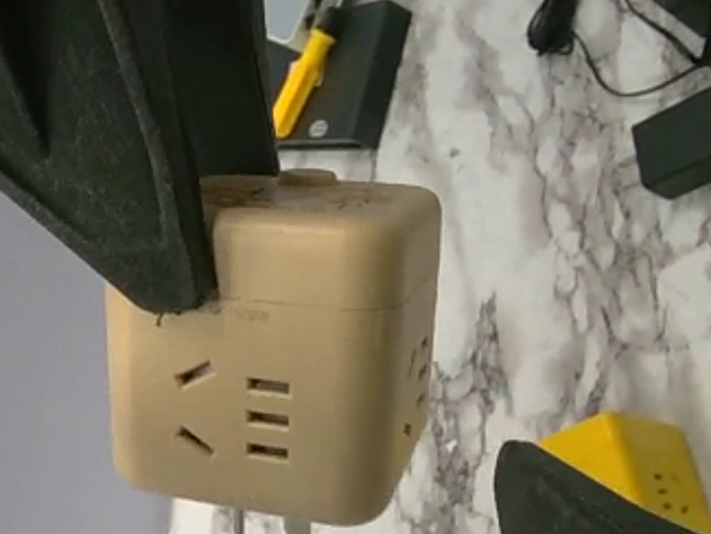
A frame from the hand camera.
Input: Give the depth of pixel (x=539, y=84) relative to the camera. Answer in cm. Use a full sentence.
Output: Along the camera's viewing axis, pixel (x=539, y=84) is 52.3 centimetres out.
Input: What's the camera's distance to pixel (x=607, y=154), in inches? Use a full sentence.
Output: The distance between the lens and pixel (x=607, y=154) is 18.7 inches.
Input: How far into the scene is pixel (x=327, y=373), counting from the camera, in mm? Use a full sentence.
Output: Pixel (x=327, y=373) sits 148 millimetres from the camera.
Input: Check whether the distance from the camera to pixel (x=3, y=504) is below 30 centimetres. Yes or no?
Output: no
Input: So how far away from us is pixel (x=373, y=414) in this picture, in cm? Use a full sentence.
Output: Pixel (x=373, y=414) appears at a camera distance of 14.9 centimetres.
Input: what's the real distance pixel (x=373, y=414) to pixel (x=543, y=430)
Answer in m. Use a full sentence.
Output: The distance separating pixel (x=373, y=414) and pixel (x=543, y=430) is roughly 0.330 metres.
